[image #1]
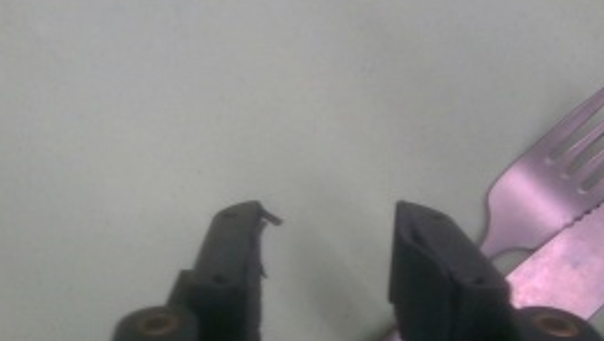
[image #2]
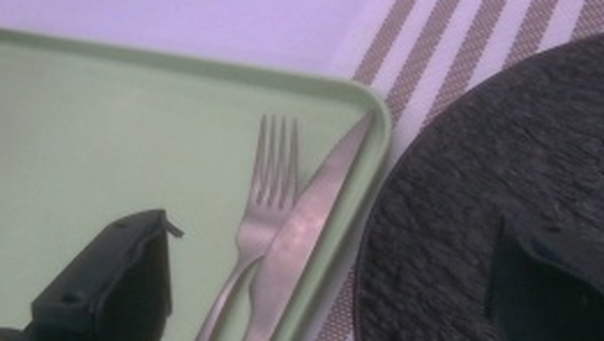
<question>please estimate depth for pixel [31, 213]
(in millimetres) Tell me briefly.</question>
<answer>It's 279 mm away.</answer>
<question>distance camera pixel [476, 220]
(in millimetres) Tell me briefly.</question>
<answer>Maybe 181 mm.</answer>
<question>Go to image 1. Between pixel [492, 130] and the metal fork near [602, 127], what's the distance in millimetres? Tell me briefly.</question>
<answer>Close to 31 mm.</answer>
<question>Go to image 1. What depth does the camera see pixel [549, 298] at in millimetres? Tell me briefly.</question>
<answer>It's about 130 mm away.</answer>
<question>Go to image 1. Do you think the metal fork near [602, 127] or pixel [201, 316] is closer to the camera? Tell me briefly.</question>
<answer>It looks like pixel [201, 316] is nearer.</answer>
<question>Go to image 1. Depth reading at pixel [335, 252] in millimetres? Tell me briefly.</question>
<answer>The camera is 139 mm from pixel [335, 252].</answer>
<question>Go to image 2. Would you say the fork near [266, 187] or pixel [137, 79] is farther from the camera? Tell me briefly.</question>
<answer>I'd go with pixel [137, 79].</answer>
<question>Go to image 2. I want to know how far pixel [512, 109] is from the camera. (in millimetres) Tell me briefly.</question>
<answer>199 mm.</answer>
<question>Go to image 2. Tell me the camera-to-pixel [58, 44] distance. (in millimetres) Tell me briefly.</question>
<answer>Close to 360 mm.</answer>
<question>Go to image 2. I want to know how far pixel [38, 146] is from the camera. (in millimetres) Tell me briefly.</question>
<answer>The depth is 310 mm.</answer>
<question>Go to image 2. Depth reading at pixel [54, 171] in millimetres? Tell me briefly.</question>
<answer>Close to 292 mm.</answer>
